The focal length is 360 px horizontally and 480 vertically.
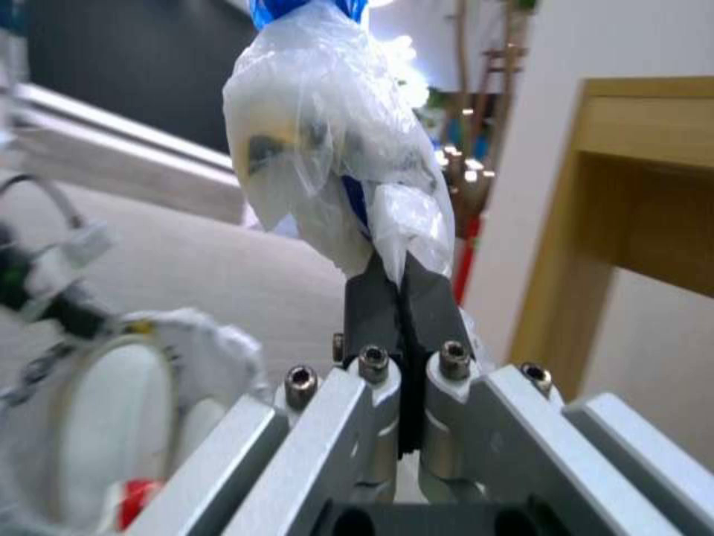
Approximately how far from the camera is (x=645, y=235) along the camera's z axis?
844 millimetres

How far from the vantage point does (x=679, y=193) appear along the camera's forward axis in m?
0.787

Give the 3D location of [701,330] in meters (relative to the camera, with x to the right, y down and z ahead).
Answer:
(0.919, 0.117, 0.951)

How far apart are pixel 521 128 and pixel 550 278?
0.743 meters

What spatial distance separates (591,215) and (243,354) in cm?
75.1

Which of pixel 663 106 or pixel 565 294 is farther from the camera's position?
pixel 565 294

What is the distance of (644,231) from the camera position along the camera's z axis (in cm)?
84.9

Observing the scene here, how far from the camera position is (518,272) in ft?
4.353

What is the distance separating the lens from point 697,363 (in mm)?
956

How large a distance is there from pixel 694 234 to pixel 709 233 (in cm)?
2.4

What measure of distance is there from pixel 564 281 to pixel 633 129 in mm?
268

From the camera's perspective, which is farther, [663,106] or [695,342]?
[695,342]

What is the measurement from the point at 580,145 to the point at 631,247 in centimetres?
35.9

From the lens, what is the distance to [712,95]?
49.7cm

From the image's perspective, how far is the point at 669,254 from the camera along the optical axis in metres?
0.797

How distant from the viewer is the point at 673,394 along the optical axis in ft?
3.238

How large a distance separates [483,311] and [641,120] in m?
0.928

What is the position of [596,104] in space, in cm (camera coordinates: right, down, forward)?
(40.9, -21.4, 60.8)

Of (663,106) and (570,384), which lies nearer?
(663,106)

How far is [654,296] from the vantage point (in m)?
1.028

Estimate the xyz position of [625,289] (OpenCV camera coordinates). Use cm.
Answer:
(81.5, 4.1, 108.2)
